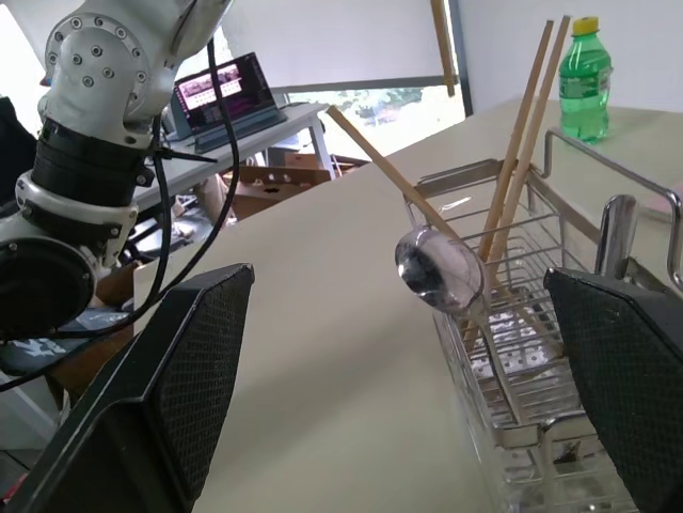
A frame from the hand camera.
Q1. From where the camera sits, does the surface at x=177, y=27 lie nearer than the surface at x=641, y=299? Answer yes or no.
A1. No

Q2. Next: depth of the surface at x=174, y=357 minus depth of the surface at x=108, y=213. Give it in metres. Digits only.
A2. -0.199

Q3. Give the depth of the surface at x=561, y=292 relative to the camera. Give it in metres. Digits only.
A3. 0.096

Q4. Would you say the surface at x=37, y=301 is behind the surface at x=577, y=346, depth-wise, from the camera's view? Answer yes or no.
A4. Yes

